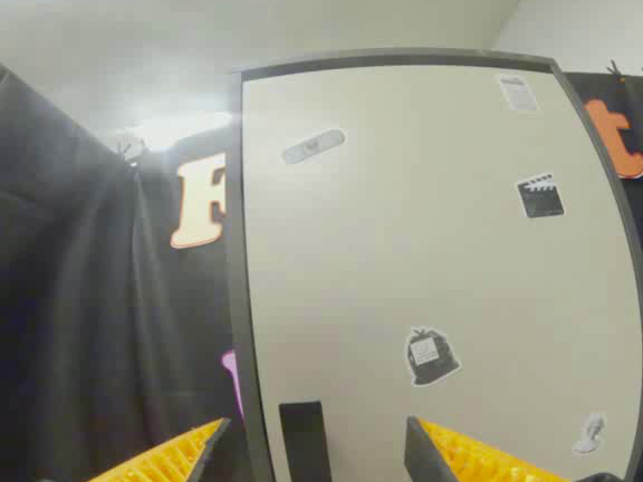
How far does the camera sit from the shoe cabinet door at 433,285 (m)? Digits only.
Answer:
0.264
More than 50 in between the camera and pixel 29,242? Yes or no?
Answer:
no
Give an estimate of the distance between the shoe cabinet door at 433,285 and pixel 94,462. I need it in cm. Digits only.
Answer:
85.2
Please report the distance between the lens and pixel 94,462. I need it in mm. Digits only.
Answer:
557
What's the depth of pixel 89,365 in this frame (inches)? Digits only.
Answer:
27.2
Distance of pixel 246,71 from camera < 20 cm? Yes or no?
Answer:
no
